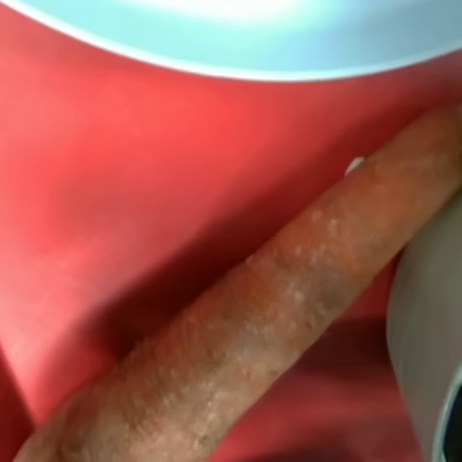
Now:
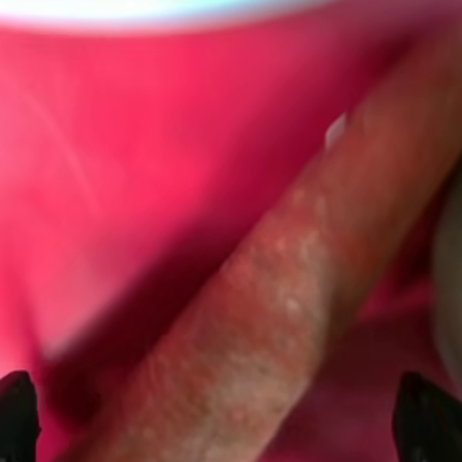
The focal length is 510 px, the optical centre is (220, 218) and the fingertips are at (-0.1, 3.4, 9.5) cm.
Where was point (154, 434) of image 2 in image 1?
[177, 374]
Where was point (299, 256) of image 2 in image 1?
[310, 261]
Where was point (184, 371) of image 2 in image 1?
[208, 332]
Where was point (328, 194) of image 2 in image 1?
[339, 219]
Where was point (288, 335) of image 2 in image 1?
[292, 319]
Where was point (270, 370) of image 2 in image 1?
[273, 342]
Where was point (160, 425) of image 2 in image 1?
[183, 368]
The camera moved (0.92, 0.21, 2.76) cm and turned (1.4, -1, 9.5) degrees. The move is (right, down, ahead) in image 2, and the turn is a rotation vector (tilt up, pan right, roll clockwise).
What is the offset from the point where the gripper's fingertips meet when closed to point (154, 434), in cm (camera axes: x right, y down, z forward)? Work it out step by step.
In image 1: (177, 374)
Lens distortion: small
With the camera's turn undone = (177, 374) rotated by (-1.4, 1, -9.5) degrees = (213, 392)
Shift in x = 213 − 154 = 59 px
Pixels from centre = 213 − 220 = -7 px
Depth = (focal length × move right − pixels from centre × move ahead) / shift = (510 × 0.92 − (-7) × 2.76) / 59 = (469.2 − (-19.32)) / 59 = 488.52 / 59 = 8.3 cm
Right of the camera = (x − centre x) × depth / focal length = (154 − 220) × 8.3 / 510 = -1.1 cm
Down from the camera = (y − centre y) × depth / focal length = (434 − 218) × 8.3 / 510 = 3.5 cm
From the fingertips = (right, down, depth) − fingertips = (-1.1, 3.5, 8.3) − (-0.1, 3.4, 9.5) = (-1.0, 0.1, -1.2) cm
Is that point where the fingertips would close? yes
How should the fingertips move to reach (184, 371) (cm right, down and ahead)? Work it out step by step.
In image 1: (208, 332)
Lens distortion: small
With the camera's turn undone = (208, 332) rotated by (-1.4, 1, -9.5) degrees = (237, 345)
Shift in x = 237 − 184 = 53 px
Pixels from centre = 237 − 220 = 17 px
Depth = (focal length × move right − pixels from centre × move ahead) / shift = (510 × 0.92 − 17 × 2.76) / 53 = (469.2 − 46.92) / 53 = 422.28 / 53 = 8.0 cm
Right of the camera = (x − centre x) × depth / focal length = (184 − 220) × 8.0 / 510 = -0.6 cm
Down from the camera = (y − centre y) × depth / focal length = (371 − 218) × 8.0 / 510 = 2.4 cm
From the fingertips = (right, down, depth) − fingertips = (-0.6, 2.4, 8.0) − (-0.1, 3.4, 9.5) = (-0.5, -1.0, -1.5) cm
Is that point where the fingertips would close? maybe
